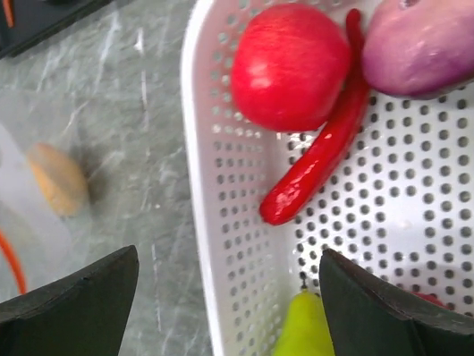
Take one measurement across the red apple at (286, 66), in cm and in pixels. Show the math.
Physical size ≈ 6.7 cm
Endpoints: (238, 44), (340, 91)
Size in the image = √((340 - 238)² + (91 - 44)²) = 112 px
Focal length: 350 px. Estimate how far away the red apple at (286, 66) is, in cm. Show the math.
Depth = focal length · physical size / size in the image = 350 · 6.7 / 112 = 20.9 cm
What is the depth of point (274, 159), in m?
0.286
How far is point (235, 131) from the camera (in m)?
0.254
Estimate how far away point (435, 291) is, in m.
0.248
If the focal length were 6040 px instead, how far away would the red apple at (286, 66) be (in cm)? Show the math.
Depth = focal length · physical size / size in the image = 6040 · 6.7 / 112 = 361.3 cm
